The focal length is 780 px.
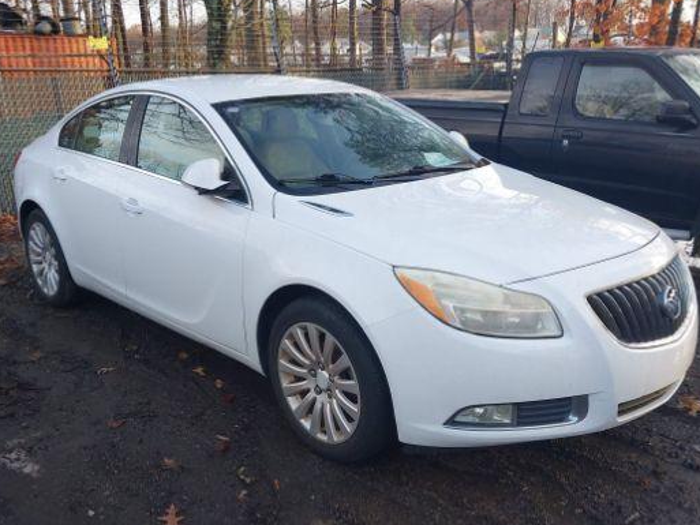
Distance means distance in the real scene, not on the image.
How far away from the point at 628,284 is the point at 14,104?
25.6 ft

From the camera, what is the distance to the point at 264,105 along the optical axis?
174 inches

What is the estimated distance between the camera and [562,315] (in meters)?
3.06

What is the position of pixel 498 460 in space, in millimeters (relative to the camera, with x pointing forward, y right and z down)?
(3591, 689, 917)

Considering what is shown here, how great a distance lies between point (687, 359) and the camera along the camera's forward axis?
3.51m

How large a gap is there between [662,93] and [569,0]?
1371 cm

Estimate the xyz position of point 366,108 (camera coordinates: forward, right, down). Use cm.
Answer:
(480, 10, -94)

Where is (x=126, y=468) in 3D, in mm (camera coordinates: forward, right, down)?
(3563, -1032, 951)

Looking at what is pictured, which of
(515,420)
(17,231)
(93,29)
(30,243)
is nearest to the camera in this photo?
(515,420)

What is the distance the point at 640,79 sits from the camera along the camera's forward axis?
632 cm

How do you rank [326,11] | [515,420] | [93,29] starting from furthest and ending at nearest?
[326,11] → [93,29] → [515,420]

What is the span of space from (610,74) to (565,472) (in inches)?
161

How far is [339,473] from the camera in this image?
3.48m

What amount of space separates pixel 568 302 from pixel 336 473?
4.21ft

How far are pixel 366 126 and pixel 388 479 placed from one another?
2.11 meters

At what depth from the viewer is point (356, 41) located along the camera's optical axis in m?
14.5

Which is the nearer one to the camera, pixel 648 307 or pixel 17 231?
pixel 648 307

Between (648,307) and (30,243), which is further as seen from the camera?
(30,243)

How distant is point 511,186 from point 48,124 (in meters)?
6.84

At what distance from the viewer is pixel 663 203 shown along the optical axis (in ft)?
20.3

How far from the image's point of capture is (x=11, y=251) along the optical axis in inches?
291

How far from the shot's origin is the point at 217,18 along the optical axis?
16.4m

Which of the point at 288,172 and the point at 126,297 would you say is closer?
the point at 288,172
